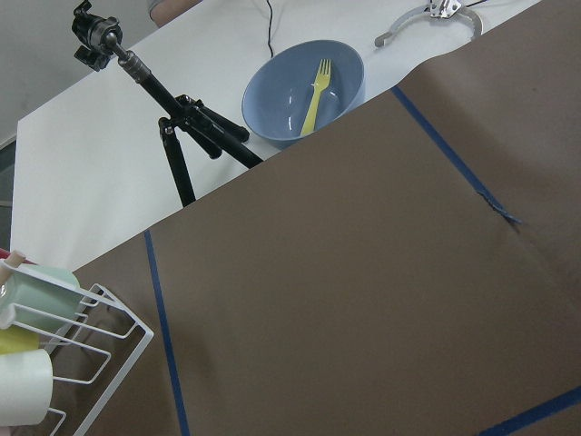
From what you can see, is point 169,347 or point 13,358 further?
point 169,347

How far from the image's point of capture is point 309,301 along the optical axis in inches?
18.21

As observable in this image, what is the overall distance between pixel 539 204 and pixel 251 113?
41.3 centimetres

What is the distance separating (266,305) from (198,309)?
9.0 cm

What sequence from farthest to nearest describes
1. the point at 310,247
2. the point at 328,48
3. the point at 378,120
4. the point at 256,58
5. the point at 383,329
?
the point at 256,58 > the point at 328,48 > the point at 378,120 > the point at 310,247 > the point at 383,329

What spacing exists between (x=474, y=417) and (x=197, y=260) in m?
0.35

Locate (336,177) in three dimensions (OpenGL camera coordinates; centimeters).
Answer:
(5.6, 5.3, -52.3)

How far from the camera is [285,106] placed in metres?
0.69

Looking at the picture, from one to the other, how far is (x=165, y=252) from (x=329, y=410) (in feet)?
0.98

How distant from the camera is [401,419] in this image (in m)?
0.38

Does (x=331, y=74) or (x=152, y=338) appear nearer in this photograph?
(x=152, y=338)

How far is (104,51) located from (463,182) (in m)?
0.42

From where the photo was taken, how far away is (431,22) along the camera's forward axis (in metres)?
0.72

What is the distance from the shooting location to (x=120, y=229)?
2.533 ft

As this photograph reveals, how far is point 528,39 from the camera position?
50.9 cm

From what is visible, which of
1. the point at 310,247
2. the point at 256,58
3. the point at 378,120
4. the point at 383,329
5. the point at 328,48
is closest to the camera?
the point at 383,329

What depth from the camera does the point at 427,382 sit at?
384mm

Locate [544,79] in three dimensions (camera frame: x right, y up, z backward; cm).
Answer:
(28.7, 16.0, -47.7)

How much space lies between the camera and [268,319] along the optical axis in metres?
0.47

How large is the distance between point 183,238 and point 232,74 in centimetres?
42.8

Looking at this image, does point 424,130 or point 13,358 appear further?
point 424,130

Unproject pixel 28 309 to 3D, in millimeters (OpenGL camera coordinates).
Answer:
(-264, -89, -424)

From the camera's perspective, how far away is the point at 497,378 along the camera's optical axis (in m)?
0.36
